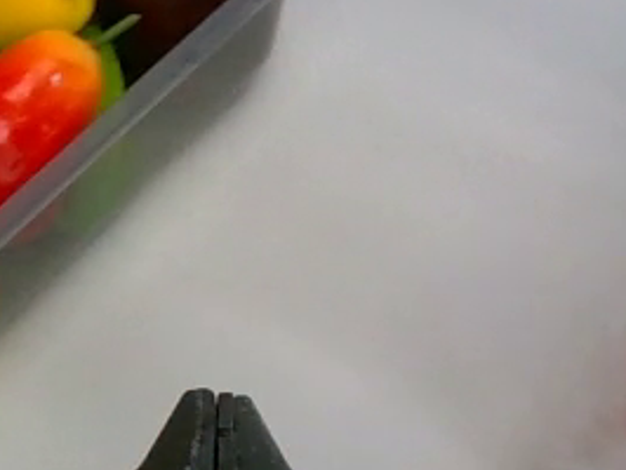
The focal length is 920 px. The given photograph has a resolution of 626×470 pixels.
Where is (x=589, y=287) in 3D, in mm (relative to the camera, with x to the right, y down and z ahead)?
(112, 22, 384)

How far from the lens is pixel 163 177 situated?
0.407 meters

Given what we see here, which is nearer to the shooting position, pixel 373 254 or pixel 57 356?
pixel 57 356

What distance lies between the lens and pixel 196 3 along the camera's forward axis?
0.371 m

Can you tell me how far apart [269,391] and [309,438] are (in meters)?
0.024

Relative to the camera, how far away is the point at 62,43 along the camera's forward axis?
32.2 cm

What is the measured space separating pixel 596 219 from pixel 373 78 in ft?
0.401

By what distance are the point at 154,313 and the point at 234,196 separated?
0.067 m

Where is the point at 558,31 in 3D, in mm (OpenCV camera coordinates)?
(119, -99, 468)

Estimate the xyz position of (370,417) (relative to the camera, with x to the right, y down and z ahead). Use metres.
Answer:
(0.021, 0.069, 0.347)

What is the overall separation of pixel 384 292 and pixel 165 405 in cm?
10.0

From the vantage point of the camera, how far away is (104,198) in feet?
1.221

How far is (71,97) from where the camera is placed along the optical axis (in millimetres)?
317

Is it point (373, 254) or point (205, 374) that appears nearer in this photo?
point (205, 374)

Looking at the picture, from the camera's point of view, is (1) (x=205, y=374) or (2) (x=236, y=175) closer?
(1) (x=205, y=374)

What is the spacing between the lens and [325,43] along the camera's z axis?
0.458 metres

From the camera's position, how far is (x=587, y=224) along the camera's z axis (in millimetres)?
402

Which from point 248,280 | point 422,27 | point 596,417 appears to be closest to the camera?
point 596,417

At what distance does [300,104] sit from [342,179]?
4.8 cm

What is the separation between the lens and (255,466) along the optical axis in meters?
0.107

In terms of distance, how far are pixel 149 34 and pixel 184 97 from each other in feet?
0.098

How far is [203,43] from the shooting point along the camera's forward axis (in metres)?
0.332

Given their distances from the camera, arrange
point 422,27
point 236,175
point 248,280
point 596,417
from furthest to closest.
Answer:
point 422,27 > point 236,175 > point 248,280 > point 596,417
